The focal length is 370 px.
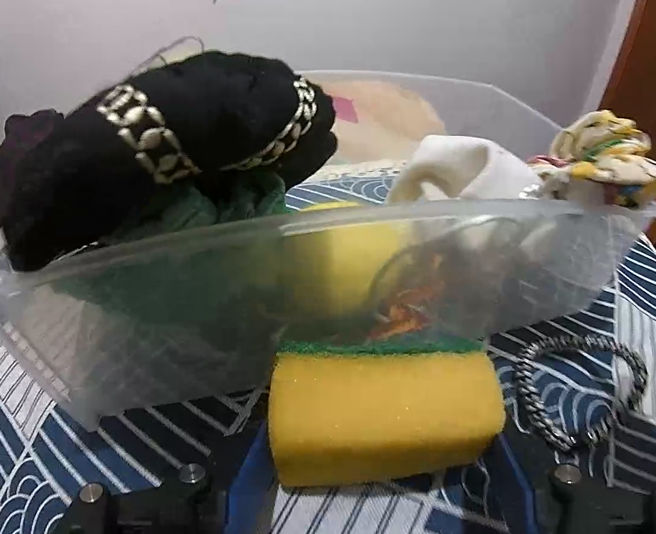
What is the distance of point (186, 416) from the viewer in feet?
0.391

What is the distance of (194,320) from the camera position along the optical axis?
0.089 m

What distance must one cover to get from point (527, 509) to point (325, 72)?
223 millimetres

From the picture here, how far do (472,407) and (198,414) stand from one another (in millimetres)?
93

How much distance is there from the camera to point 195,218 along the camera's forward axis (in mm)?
77

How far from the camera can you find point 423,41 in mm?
1312

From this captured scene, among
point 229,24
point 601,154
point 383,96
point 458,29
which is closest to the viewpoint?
point 601,154

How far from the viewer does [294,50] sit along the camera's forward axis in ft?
4.087

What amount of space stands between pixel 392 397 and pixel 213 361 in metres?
0.052

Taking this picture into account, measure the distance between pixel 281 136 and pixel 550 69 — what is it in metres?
2.067

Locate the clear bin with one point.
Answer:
(151, 326)

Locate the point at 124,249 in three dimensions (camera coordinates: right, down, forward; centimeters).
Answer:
(-4.3, -0.5, 6.9)

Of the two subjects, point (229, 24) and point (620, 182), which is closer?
point (620, 182)

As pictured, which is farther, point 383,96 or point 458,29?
point 458,29

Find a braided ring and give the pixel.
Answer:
(580, 390)

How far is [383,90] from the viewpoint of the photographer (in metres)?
0.213

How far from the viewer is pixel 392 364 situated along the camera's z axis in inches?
3.72

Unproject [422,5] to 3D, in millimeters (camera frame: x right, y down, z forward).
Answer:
(330, -1074, 1194)

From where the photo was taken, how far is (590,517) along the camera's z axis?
47 millimetres
